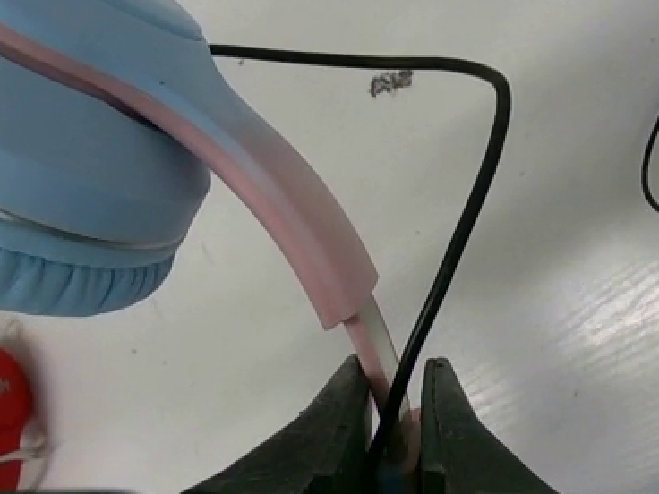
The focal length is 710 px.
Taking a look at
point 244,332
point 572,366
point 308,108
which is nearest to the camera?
point 572,366

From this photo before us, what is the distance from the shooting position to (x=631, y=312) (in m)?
0.307

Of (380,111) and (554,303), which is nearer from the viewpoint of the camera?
(554,303)

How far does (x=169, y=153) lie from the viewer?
12.3 cm

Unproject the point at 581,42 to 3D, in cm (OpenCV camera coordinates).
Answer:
(11.9, -9.8, 32.6)

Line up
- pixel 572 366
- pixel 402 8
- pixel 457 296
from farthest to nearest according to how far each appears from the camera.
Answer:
pixel 402 8 → pixel 457 296 → pixel 572 366

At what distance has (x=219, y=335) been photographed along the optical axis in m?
0.477

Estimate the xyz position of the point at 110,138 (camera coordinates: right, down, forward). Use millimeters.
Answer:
(-33, -17, 115)

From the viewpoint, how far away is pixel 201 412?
0.486 m

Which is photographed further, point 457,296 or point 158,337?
point 158,337

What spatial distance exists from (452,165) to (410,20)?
8.5 centimetres

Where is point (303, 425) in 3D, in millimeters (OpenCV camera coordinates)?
(-4, 26, 104)

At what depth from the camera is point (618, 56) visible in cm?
31.4

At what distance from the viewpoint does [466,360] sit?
36.0 cm

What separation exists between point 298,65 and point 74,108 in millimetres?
340

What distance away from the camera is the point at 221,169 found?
0.387 feet

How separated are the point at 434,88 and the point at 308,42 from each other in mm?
96

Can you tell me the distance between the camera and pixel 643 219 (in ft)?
1.001

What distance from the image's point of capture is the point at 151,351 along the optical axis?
1.705 feet

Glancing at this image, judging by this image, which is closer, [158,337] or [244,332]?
[244,332]

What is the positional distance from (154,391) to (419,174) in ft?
0.857

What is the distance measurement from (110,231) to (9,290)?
0.017 metres

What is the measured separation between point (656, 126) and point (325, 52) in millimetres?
201
